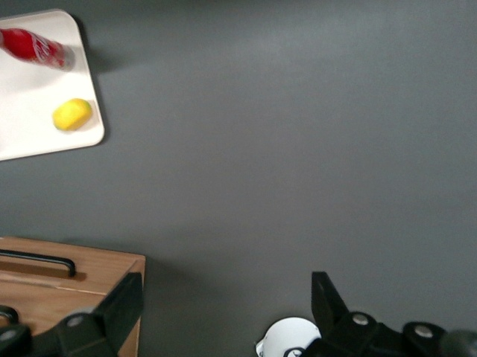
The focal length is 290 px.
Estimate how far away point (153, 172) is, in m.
0.63
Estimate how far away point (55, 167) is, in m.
0.62
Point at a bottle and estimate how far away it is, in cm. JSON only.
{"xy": [33, 46], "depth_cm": 46.4}
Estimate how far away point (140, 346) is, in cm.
71.5
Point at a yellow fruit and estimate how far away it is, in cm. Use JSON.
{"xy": [71, 114], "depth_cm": 55.8}
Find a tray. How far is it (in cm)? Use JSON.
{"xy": [29, 90], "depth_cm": 58.4}
